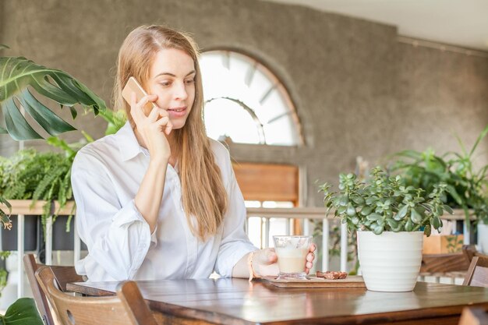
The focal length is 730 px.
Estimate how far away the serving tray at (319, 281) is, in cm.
165.0
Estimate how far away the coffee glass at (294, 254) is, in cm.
170.8
